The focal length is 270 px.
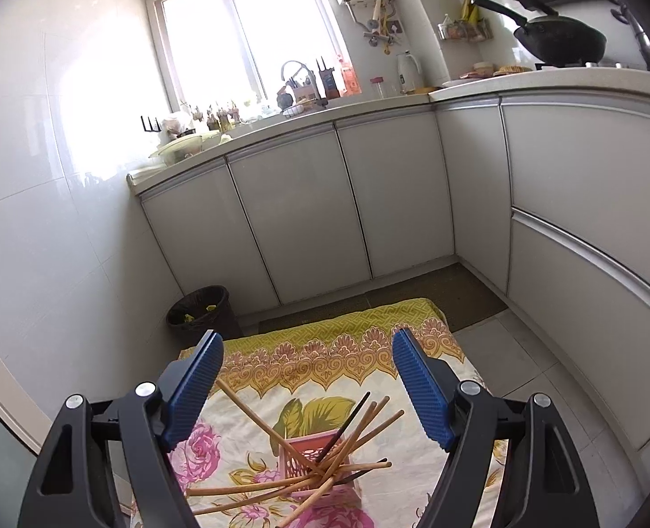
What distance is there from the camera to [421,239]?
43.46 inches

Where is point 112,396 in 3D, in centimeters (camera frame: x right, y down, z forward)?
(-56.4, 36.1, 50.2)

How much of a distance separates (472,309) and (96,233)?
1.328 meters

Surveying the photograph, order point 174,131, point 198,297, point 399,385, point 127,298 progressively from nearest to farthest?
point 399,385 < point 127,298 < point 198,297 < point 174,131

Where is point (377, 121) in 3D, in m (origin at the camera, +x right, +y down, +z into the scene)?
(0.198, -0.513, 0.883)

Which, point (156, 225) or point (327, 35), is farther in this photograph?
point (327, 35)

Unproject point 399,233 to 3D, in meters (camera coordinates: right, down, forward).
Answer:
(0.302, -0.123, 1.079)

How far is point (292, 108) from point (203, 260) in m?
0.847

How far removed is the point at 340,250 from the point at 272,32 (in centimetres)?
139.9

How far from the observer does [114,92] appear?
72.5 centimetres

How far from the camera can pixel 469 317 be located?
2.962ft

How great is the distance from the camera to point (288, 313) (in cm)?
117.7

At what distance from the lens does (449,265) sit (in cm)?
120.1

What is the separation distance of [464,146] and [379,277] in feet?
2.092

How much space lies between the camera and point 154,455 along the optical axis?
0.147ft

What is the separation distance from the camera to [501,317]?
0.841 metres

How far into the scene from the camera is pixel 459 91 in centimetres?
65.2

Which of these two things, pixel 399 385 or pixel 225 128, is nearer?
pixel 399 385

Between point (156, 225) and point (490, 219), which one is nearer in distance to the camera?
point (490, 219)

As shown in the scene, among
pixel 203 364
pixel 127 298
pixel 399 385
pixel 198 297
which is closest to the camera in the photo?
pixel 203 364

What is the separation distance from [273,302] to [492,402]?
1118 millimetres

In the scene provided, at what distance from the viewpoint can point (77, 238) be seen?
0.529m

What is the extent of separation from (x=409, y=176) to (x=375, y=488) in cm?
98.6
